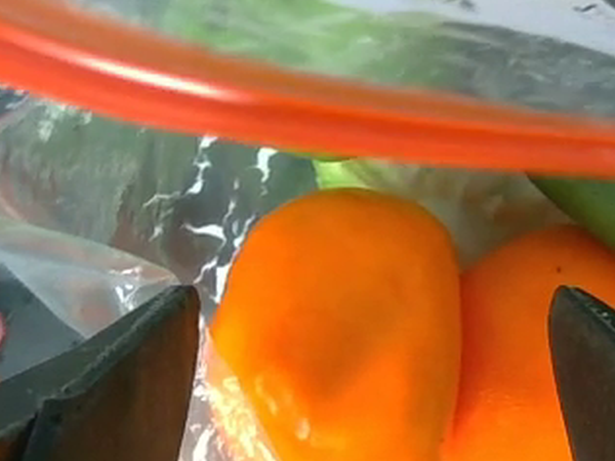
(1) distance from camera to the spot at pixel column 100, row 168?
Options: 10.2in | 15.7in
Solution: 15.7in
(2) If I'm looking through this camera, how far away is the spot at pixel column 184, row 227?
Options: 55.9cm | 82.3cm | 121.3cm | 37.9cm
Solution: 37.9cm
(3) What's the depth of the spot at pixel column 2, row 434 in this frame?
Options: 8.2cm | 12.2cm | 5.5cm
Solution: 8.2cm
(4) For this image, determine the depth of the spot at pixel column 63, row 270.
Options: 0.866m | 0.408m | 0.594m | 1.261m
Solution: 0.408m
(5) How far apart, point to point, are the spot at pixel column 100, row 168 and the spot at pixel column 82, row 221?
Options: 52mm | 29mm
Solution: 29mm
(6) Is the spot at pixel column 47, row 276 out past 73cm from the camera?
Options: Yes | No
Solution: No
